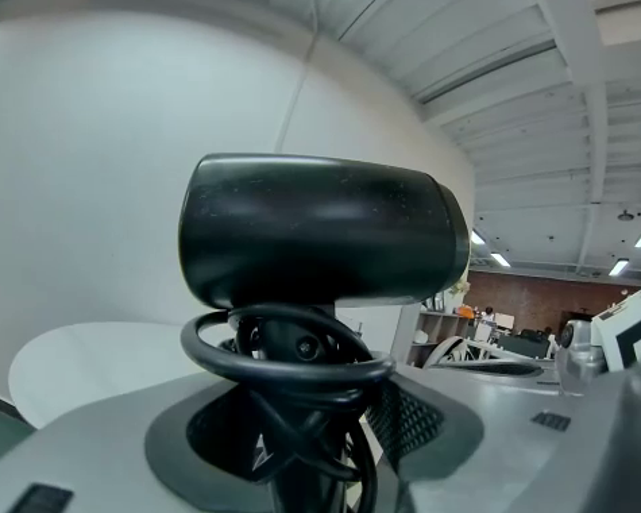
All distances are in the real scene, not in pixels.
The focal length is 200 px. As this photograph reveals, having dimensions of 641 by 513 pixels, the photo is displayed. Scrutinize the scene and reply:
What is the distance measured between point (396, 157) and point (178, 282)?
4.347 feet

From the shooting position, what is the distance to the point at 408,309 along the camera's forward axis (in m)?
1.179

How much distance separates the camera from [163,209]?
627 mm

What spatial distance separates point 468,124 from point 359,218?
2.088 metres

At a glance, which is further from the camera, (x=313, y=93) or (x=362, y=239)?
(x=313, y=93)

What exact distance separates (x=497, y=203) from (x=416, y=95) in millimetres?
1861

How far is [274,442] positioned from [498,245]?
4.580 meters

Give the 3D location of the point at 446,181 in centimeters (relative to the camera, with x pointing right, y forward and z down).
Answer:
(101.3, 145.6, -61.2)

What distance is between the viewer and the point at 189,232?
0.260 ft

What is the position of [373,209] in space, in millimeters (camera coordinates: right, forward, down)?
(24, 89, -21)

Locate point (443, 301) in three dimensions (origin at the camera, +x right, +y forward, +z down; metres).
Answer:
(0.930, 1.386, 0.337)

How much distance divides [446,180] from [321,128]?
3.749ft

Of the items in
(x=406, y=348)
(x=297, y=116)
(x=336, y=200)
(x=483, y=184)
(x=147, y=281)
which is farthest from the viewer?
(x=483, y=184)

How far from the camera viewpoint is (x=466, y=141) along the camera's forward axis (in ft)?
4.958

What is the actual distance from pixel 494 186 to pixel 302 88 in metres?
2.358

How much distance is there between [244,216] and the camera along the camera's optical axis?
81 mm

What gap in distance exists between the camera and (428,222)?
0.093m

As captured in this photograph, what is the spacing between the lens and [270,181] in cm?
8.3

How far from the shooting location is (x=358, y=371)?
0.073 m

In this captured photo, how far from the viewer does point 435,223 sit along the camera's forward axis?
0.093 meters

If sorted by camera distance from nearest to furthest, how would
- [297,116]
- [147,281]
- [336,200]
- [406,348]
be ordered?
1. [336,200]
2. [147,281]
3. [297,116]
4. [406,348]

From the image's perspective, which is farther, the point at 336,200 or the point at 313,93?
the point at 313,93
